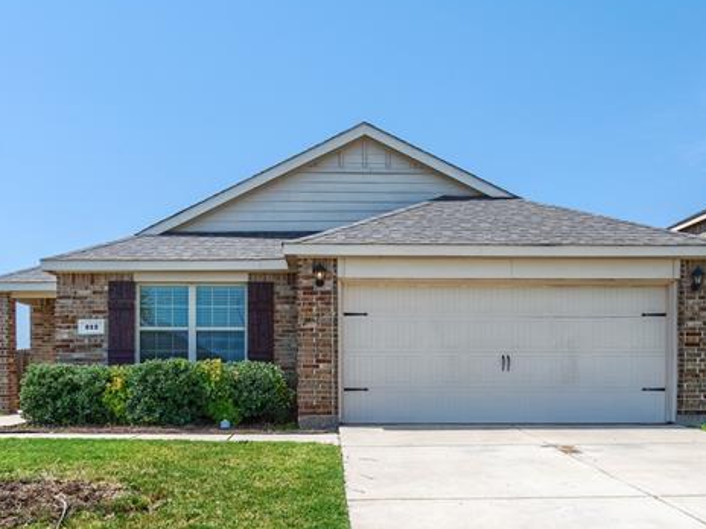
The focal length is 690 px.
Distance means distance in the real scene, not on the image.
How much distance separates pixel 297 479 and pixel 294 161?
28.6 feet

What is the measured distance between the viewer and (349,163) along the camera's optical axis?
14.4 metres

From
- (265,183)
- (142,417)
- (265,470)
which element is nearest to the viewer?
(265,470)

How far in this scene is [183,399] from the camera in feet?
34.7

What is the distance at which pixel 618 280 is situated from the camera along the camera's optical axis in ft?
35.7

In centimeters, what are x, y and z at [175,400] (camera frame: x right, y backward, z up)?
(-275, -1056, -214)

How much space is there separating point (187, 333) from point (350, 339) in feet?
9.87

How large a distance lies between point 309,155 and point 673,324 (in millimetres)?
7443

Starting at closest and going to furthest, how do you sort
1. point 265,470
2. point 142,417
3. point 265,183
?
point 265,470 < point 142,417 < point 265,183

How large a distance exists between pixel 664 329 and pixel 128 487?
866 centimetres

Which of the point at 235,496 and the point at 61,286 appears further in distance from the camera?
the point at 61,286

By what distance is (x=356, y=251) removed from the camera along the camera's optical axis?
35.1 ft

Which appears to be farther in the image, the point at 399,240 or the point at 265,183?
the point at 265,183

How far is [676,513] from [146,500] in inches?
170

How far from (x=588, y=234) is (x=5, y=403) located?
41.6 ft

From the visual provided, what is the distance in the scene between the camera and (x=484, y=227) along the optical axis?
38.7ft

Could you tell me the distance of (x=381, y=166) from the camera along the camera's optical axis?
47.1 ft

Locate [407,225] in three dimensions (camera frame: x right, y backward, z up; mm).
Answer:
(920, -11799, 626)

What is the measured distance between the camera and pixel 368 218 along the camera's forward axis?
13.9 metres

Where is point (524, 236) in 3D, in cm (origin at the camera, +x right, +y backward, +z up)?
(278, -1122, 43)

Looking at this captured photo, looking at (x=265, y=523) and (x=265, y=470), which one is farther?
(x=265, y=470)

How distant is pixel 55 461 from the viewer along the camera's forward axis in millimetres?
6971

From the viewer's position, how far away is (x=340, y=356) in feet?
35.4
